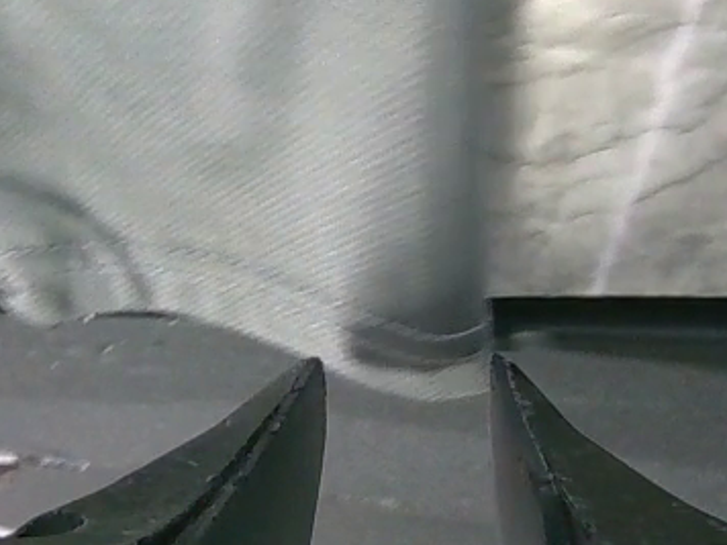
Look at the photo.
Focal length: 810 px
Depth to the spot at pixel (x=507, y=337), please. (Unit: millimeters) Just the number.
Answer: 157
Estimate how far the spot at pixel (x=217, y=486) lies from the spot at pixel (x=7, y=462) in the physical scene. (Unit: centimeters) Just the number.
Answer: 23.1
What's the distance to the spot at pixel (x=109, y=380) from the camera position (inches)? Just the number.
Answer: 9.0
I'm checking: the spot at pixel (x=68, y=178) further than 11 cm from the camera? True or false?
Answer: true
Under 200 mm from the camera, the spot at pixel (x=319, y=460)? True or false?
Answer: true
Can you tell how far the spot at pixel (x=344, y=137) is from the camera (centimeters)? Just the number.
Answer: 14.0
